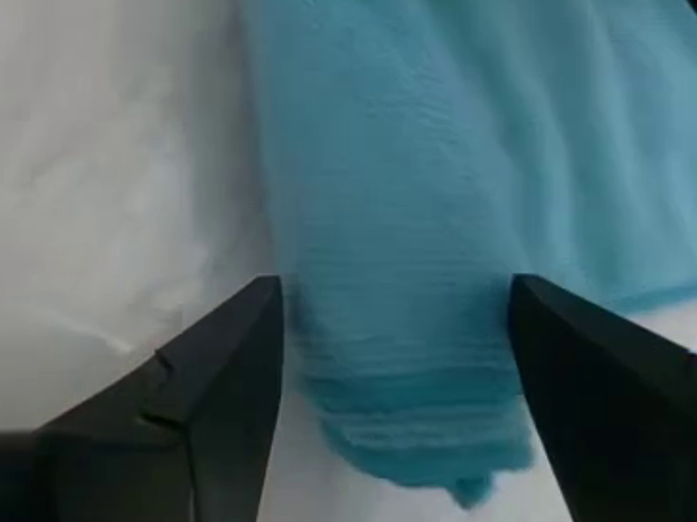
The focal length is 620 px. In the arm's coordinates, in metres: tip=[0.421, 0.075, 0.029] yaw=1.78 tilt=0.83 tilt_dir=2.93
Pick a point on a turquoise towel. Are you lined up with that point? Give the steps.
Turquoise towel: at (517, 124)
Going straight down, the gripper lands at: (390, 300)
Error right in the picture ≈ 0.058 m
Error up in the picture ≈ 0.061 m
Picture right, in the arm's axes = (cos(yaw), sin(yaw)) = (cos(1.78), sin(1.78)) = (-0.208, 0.978)
Picture up, in the arm's axes = (-sin(yaw), cos(yaw)) = (-0.978, -0.208)
Move = error right × picture right + error up × picture up = 0.058 × (-0.208, 0.978) + 0.061 × (-0.978, -0.208) = (-0.072, 0.044) m
Goal = tip + move = (0.421, 0.075) + (-0.072, 0.044) = (0.349, 0.119) m
Distance to move = √((-0.072)² + 0.044²) = 0.084 m
Lined up (within 0.02 m)? 0.084 ≥ 0.02, so no
